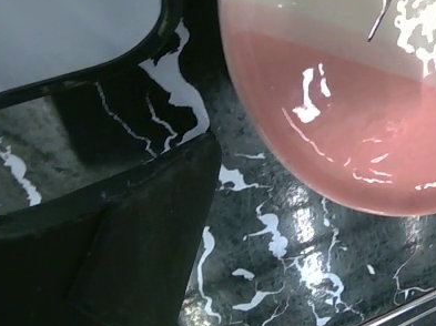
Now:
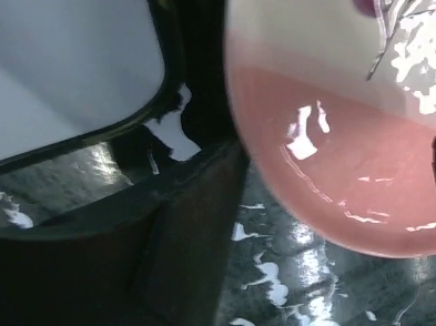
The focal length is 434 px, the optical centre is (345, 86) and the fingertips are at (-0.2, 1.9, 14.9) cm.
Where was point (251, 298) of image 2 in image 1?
[251, 249]
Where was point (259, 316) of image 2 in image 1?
[259, 267]
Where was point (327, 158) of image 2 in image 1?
[331, 120]
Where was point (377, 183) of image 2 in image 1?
[383, 144]
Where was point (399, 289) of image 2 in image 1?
[399, 244]
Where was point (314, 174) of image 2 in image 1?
[318, 137]
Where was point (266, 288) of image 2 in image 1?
[267, 239]
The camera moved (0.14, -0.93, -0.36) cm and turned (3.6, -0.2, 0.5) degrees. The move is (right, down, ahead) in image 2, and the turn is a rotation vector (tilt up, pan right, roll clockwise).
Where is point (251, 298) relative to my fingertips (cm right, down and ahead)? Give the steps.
In image 1: (251, 249)
Lens distortion: small, but there's too little parallax to triangulate reliably
Depth ~ 18.4 cm
Right of the camera = (x - centre x) * depth / focal length = (251 - 345) * 18.4 / 434 = -4.0 cm
Down from the camera = (y - centre y) * depth / focal length = (298 - 86) * 18.4 / 434 = 9.0 cm
From the fingertips = (right, down, depth) - fingertips = (-4.0, 9.0, 18.4) - (-0.2, 1.9, 14.9) = (-3.8, 7.1, 3.5) cm
Would the fingertips close on that exact spot? no
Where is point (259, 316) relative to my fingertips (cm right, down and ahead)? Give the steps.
In image 1: (259, 267)
Lens distortion: small, but there's too little parallax to triangulate reliably
Depth ~ 19.0 cm
Right of the camera = (x - centre x) * depth / focal length = (259 - 345) * 19.0 / 434 = -3.8 cm
Down from the camera = (y - centre y) * depth / focal length = (316 - 86) * 19.0 / 434 = 10.1 cm
From the fingertips = (right, down, depth) - fingertips = (-3.8, 10.1, 19.0) - (-0.2, 1.9, 14.9) = (-3.6, 8.2, 4.1) cm
Would the fingertips close on that exact spot? no
